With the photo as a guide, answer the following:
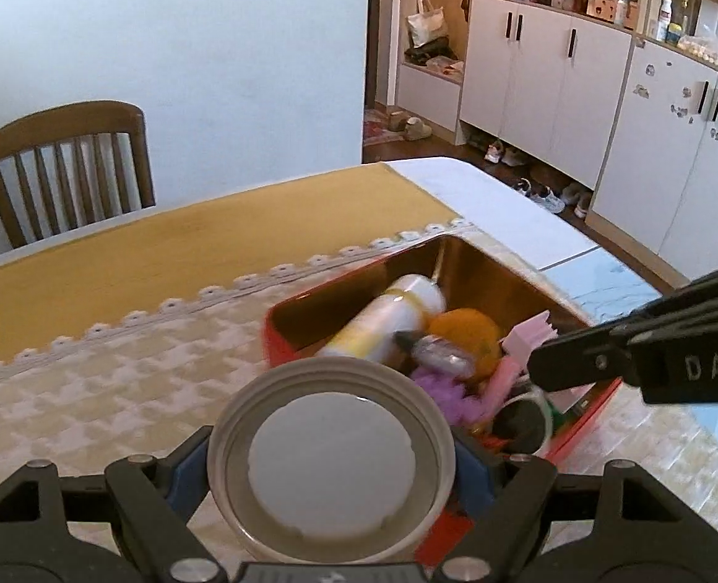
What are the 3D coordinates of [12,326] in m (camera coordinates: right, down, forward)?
(-0.322, 0.027, 0.343)

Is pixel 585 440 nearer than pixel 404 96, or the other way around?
pixel 585 440

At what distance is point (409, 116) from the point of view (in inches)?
111.16

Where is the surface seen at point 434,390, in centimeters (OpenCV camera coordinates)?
(4.3, 5.6, 25.7)

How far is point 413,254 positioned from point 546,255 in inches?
7.86

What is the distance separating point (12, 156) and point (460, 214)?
1.011m

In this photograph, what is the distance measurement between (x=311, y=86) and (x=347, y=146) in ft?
0.799

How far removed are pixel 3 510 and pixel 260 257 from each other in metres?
0.383

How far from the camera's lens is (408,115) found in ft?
9.369

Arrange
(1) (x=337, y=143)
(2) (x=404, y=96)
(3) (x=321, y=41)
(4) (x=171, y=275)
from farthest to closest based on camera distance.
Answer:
(2) (x=404, y=96)
(1) (x=337, y=143)
(3) (x=321, y=41)
(4) (x=171, y=275)

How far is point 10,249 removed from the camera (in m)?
0.960

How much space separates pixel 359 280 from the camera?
13.22 inches

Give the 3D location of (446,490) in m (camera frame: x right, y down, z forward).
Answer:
(0.024, 0.052, 0.114)

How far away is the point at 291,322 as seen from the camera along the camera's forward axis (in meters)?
0.305

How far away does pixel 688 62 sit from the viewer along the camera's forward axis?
1.323m

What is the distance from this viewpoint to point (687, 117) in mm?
1422

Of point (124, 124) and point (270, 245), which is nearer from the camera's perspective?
point (270, 245)

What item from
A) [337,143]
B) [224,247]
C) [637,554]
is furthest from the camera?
[337,143]

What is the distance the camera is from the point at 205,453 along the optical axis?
0.391 ft

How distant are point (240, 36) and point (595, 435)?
1.147 m

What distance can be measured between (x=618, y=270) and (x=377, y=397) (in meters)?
0.443

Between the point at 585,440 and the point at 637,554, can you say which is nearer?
the point at 637,554

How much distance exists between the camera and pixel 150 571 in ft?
0.184
